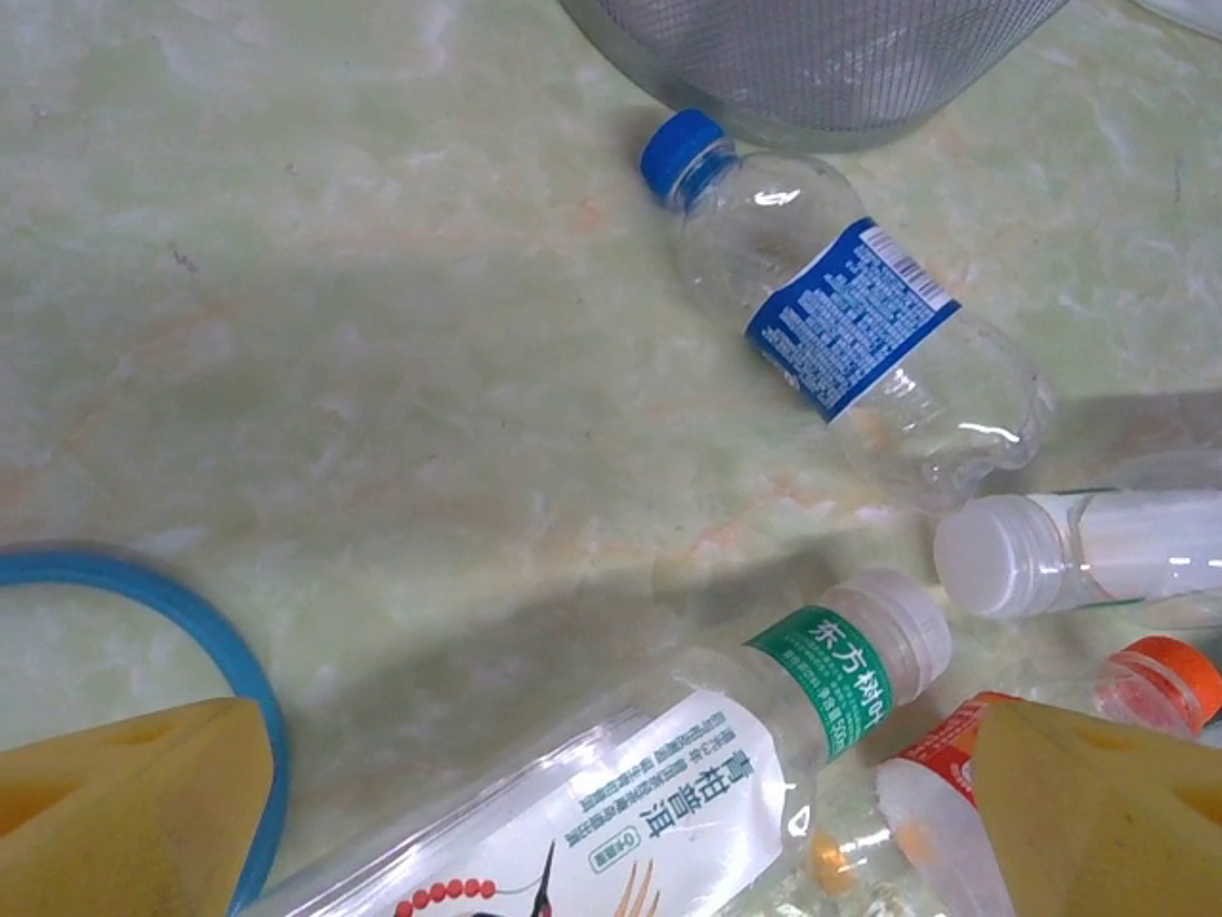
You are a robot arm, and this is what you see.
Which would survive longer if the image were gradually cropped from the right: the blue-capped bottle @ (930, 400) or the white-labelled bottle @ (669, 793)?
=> The white-labelled bottle.
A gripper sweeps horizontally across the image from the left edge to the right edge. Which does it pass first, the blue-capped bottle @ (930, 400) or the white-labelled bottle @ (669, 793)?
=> The white-labelled bottle.
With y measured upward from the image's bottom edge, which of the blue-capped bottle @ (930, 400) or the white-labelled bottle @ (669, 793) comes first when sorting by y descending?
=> The blue-capped bottle.
